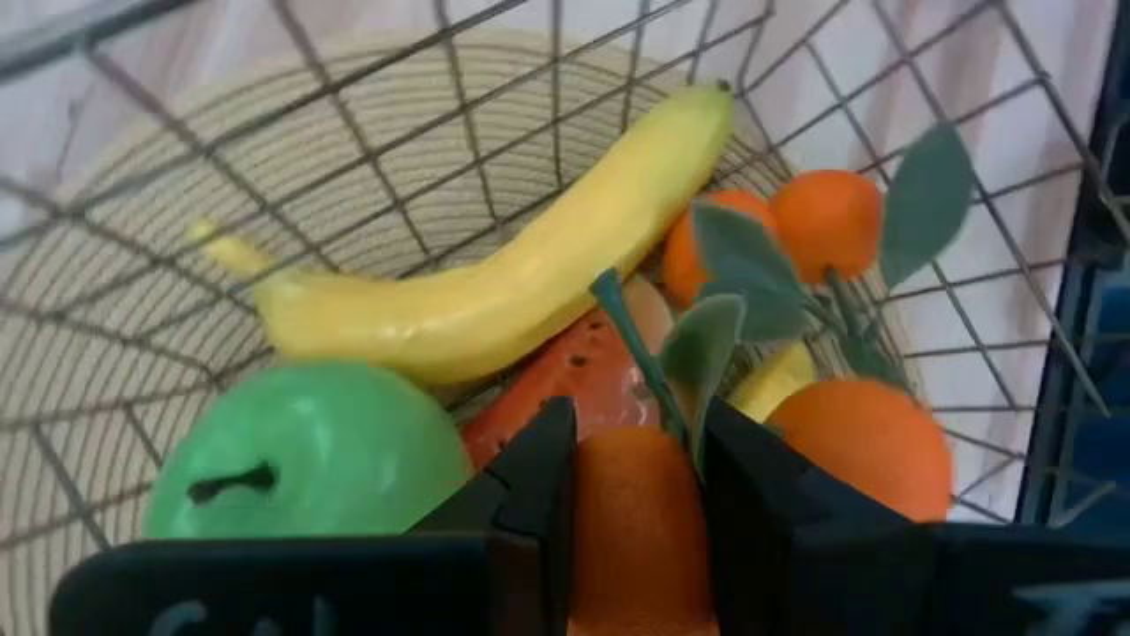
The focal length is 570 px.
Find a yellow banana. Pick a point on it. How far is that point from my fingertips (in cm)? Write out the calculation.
Where the fingertips would meet: pixel (623, 424), depth ≈ 11.0 cm
Yellow banana: pixel (514, 249), depth ≈ 18.2 cm
Forward = object depth − fingertip depth = 18.2 − 11.0 = 7.2 cm
Right of the fingertips ≈ -2.8 cm
Down from the fingertips ≈ -4.3 cm
Distance = √(forward² + right² + down²) = √(7.2² + (-2.8)² + (-4.3)²) = 8.8 cm
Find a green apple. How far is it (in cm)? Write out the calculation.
Location: (302, 467)
Edge pixels: (173, 449), (465, 449)
Apparent span = 465 − 173 = 292 px
Actual span ≈ 7.2 cm
Depth = focal length × actual span ÷ apparent span = 570 × 7.2 ÷ 292 = 14.1 cm
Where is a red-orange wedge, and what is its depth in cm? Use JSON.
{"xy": [565, 378], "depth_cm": 18.5}
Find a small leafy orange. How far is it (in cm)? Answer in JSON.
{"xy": [636, 548], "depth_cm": 8.3}
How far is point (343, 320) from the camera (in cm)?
17.5
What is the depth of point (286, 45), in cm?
21.4
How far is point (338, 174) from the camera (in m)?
0.196
